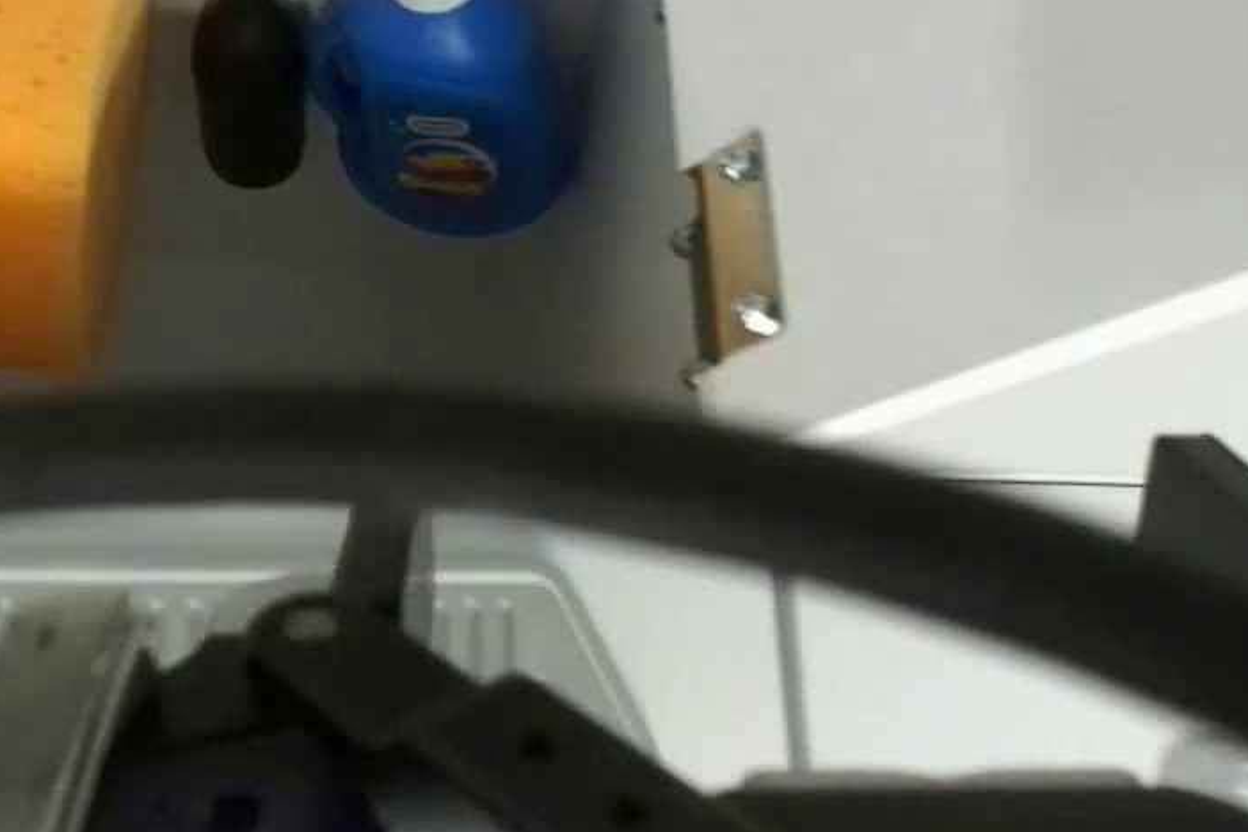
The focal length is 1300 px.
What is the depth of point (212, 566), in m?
0.212
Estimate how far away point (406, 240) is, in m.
0.436
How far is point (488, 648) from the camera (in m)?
0.221
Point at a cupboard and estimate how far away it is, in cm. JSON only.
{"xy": [223, 315], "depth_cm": 42.2}
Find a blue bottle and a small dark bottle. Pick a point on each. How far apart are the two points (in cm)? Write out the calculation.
Blue bottle: at (454, 96), depth ≈ 36.2 cm
Small dark bottle: at (251, 66), depth ≈ 37.3 cm
Offset across the image ≈ 6.0 cm
Depth offset = 37.3 - 36.2 = 1.1 cm
Total distance = √(offset across the image² + depth offset²) = √(6.0² + 1.1²) = 6.1 cm
